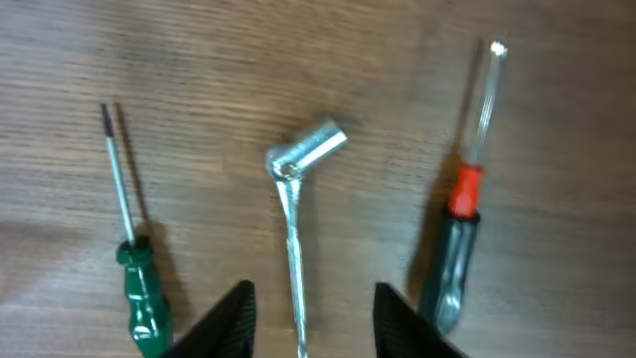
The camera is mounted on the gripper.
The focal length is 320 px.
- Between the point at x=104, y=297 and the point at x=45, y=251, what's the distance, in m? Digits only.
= 0.038
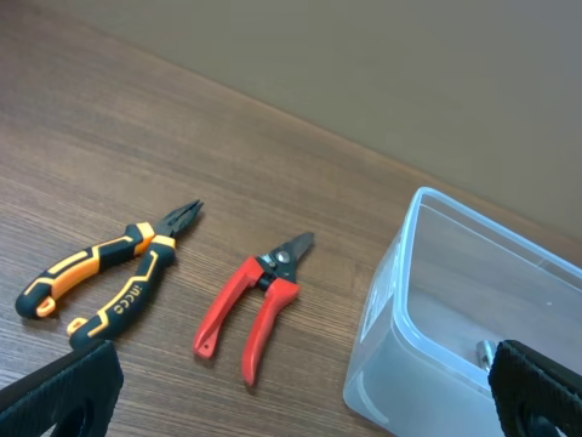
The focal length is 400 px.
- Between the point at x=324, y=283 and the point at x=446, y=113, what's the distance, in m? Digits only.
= 0.373
